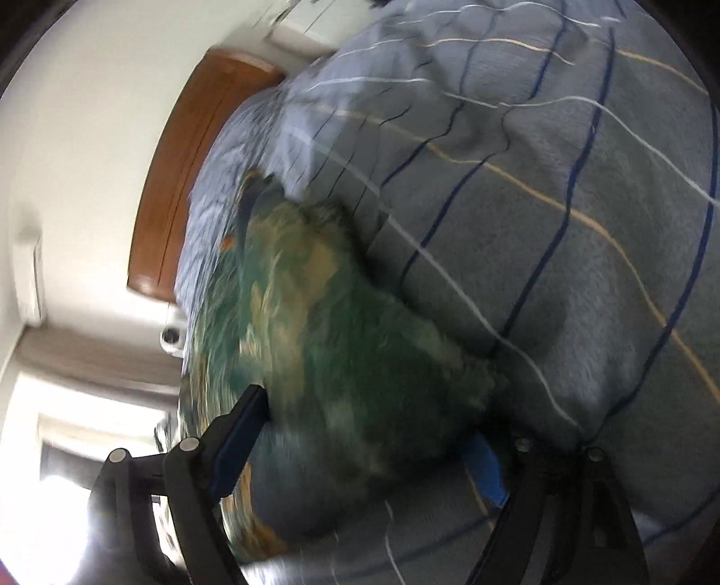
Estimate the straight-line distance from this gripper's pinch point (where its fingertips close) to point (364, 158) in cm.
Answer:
14.6

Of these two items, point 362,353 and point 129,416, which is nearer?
point 362,353

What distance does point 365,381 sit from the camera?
3.25 inches

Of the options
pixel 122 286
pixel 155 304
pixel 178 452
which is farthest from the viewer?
pixel 155 304

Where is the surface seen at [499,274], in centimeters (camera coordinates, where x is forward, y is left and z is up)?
(7.3, -4.3, 1.1)

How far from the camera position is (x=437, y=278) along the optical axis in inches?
3.74

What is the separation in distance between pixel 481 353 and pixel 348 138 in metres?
0.197

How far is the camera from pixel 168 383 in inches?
78.70

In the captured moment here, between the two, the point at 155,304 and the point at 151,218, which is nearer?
the point at 151,218

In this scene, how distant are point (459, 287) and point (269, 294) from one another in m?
0.074

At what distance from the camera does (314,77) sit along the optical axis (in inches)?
15.20

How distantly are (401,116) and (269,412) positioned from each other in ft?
0.588

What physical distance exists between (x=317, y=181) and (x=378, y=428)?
8.47 inches

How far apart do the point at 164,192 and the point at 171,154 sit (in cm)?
25.7

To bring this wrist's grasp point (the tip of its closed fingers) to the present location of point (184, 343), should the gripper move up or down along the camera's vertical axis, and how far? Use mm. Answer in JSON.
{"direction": "down", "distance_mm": 232}

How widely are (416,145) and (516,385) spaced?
123mm

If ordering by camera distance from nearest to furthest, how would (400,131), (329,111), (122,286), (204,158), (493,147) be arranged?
(493,147)
(400,131)
(329,111)
(204,158)
(122,286)

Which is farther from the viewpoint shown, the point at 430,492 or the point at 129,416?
the point at 129,416

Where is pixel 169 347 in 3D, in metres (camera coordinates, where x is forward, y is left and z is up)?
(1.921, 1.533, -0.299)

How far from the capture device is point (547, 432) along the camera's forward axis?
0.061 m

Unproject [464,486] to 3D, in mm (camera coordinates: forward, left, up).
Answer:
(67, -33, -53)

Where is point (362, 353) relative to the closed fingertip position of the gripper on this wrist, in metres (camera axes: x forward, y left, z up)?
(-0.044, -0.001, 0.023)

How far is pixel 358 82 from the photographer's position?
0.202 m

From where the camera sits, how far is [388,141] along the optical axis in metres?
0.148

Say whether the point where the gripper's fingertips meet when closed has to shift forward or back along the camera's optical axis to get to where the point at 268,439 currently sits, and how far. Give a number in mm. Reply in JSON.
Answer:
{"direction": "back", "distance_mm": 29}

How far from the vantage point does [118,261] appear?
5.020 ft

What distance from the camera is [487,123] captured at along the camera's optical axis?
0.087 metres
